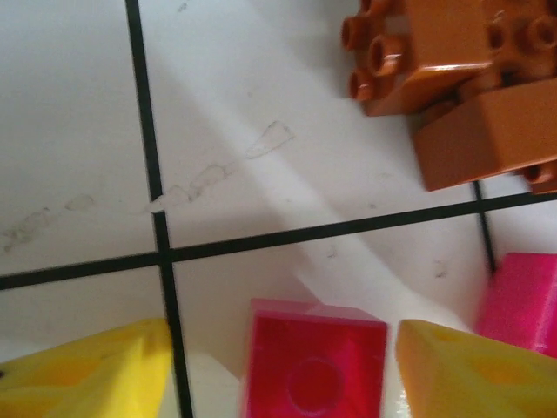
Input: Distance of the spot at pixel (41, 279) from the lens? [centimetres]
Output: 9.2 centimeters.
Input: Please tell me the depth of the spot at pixel (481, 196) as seen from the camera. [centimetres]
Output: 11.1 centimeters.
Input: What's the range from the camera to the spot at pixel (155, 175)? [centimetres]
Output: 9.9 centimeters.
Input: Camera distance of the spot at pixel (45, 370)? [centimetres]
Output: 6.8 centimeters.
Input: Say how far the spot at pixel (41, 279) is from the spot at pixel (322, 306). [centimetres]
Output: 7.7 centimeters.
Input: Checking: how far is the spot at pixel (101, 238) from my camera right now? [centimetres]
Output: 9.5 centimeters.
